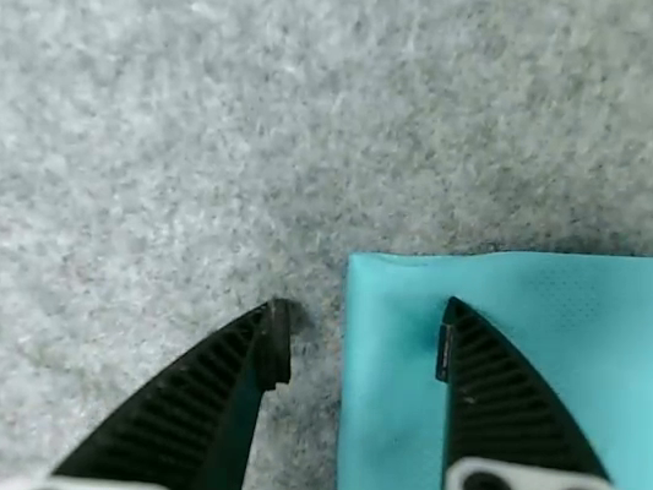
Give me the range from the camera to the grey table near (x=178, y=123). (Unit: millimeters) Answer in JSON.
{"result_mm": 106}

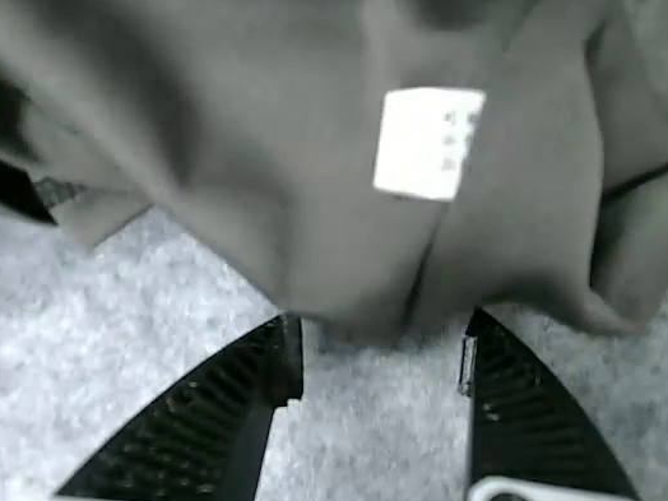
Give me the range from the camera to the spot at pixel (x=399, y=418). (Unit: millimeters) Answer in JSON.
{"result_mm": 136}

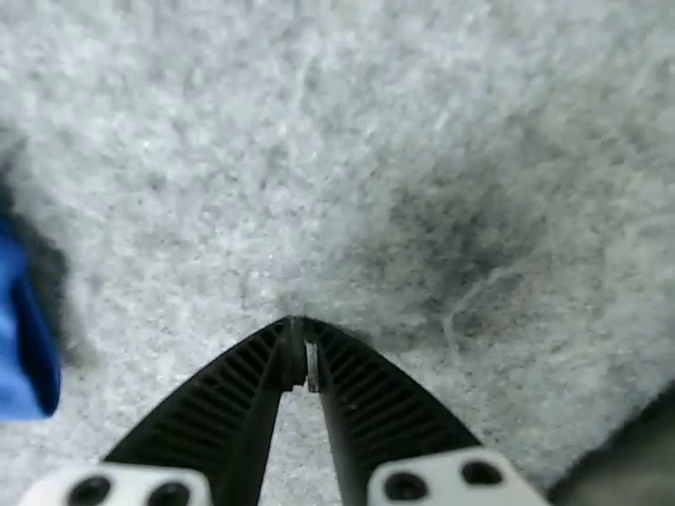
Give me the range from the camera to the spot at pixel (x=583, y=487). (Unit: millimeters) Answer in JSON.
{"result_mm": 160}

